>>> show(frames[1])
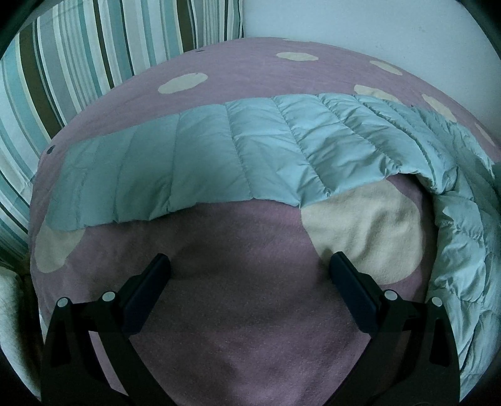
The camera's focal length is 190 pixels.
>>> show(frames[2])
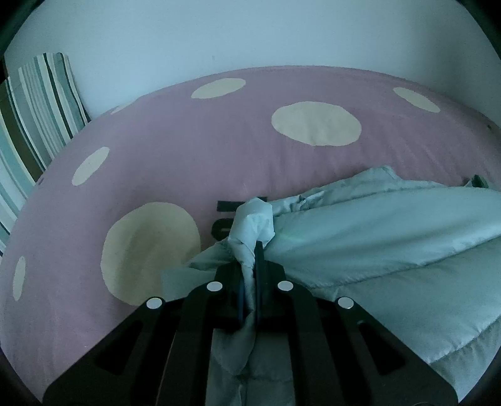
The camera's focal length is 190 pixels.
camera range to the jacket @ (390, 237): 10 cm
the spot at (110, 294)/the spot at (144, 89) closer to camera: the spot at (110, 294)
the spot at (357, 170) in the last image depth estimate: 14 cm
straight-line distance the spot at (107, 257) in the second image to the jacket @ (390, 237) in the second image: 22 cm
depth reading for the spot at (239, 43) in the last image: 34 cm
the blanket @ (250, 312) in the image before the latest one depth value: 9 cm
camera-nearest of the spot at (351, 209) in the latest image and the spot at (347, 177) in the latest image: the spot at (351, 209) in the latest image
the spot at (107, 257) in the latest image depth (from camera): 13 cm
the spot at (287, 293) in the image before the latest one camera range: 9 cm
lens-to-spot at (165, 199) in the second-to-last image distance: 12 cm
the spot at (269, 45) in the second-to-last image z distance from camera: 47 cm
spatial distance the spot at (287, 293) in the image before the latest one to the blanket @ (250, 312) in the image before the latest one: 2 cm
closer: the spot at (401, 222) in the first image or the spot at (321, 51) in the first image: the spot at (401, 222) in the first image
